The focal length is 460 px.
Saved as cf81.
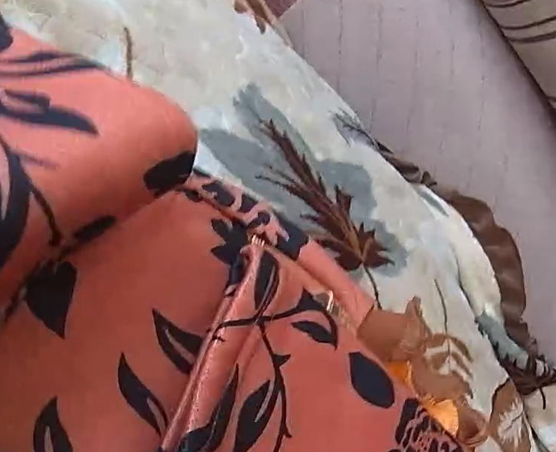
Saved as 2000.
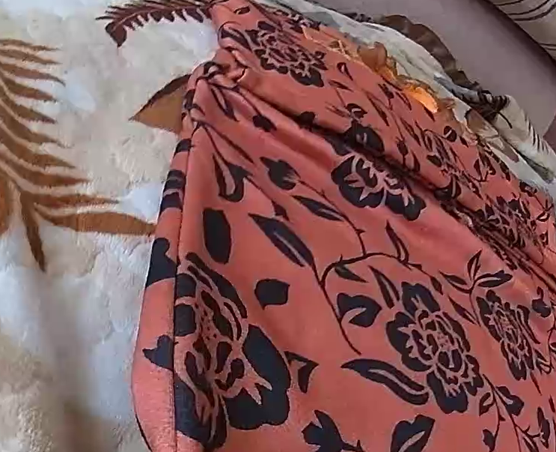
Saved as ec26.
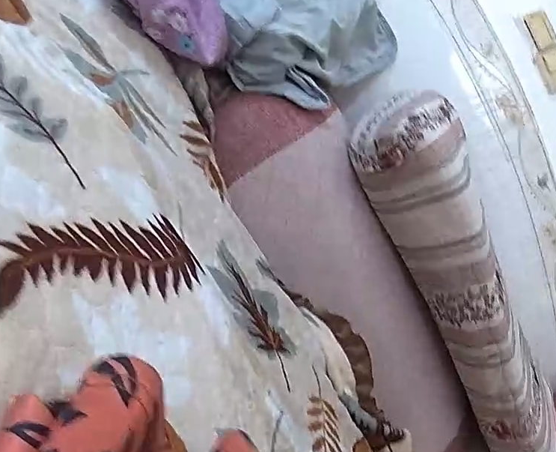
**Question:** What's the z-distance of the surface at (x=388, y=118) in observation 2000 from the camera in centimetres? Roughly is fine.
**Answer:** 36

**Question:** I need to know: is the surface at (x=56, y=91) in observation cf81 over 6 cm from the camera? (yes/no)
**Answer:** Yes

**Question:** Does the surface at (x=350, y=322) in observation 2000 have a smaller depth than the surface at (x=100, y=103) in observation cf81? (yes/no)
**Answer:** No

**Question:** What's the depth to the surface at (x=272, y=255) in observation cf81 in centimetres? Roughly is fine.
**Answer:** 17

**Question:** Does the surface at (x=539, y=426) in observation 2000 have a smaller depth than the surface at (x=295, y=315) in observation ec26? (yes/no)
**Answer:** Yes

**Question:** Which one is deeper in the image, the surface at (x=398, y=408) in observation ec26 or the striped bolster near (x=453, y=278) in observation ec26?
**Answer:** surface at (x=398, y=408) in observation ec26

